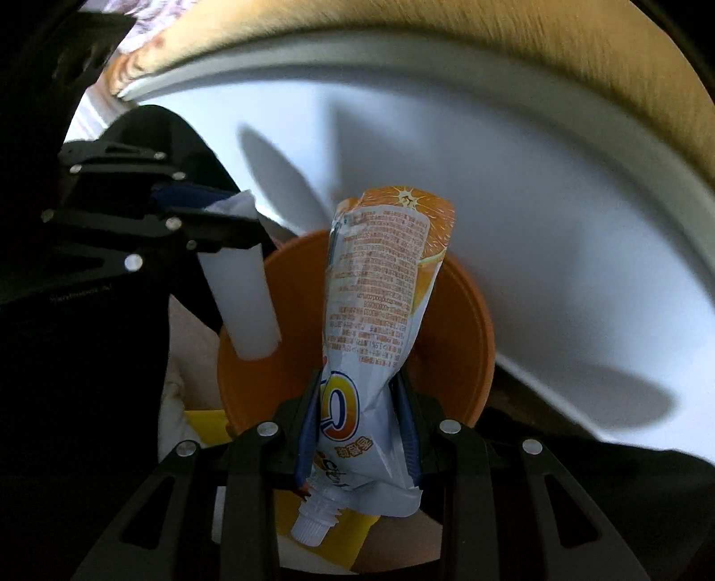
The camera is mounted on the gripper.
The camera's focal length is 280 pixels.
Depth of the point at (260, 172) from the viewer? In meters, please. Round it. Roughly 0.35 m
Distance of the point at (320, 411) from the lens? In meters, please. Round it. Roughly 0.10 m
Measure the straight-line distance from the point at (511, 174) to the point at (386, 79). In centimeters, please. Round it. Roughly 10 cm
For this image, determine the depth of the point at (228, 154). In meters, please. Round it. Roughly 0.36 m
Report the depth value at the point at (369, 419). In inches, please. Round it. Roughly 4 in
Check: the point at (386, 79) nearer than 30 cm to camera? Yes
